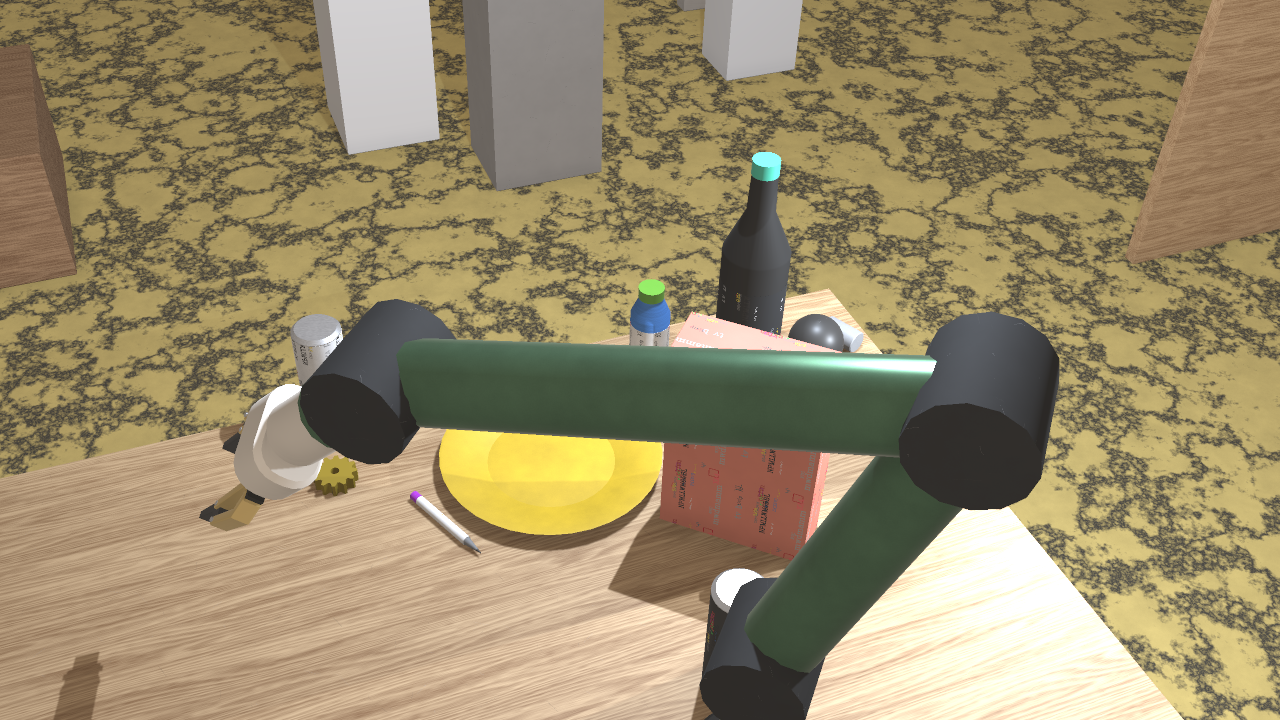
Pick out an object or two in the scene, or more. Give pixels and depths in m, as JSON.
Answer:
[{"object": "plate", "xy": [547, 478], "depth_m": 1.402}, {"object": "bottle", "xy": [756, 256], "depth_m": 1.391}]

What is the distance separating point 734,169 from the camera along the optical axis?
333.2 cm

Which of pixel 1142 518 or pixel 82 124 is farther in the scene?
pixel 82 124

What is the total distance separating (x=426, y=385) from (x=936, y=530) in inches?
14.21

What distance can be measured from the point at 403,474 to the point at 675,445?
0.315m

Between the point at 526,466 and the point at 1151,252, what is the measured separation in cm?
215.1

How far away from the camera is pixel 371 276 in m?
2.940

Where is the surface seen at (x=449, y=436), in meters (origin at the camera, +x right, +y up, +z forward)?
(-0.209, -0.084, 1.428)

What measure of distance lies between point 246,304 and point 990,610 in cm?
200.9

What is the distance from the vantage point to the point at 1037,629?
1.273 meters

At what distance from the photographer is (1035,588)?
1.313 meters

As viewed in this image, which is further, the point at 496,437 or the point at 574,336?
the point at 574,336

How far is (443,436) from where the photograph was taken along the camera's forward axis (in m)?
1.426

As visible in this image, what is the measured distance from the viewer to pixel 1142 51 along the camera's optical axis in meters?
3.908

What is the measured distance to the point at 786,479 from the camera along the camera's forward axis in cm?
126.1

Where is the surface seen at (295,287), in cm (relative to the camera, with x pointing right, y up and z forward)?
(-77.0, 16.2, 290.1)

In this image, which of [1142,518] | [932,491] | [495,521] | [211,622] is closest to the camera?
[932,491]

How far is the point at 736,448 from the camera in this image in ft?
4.138
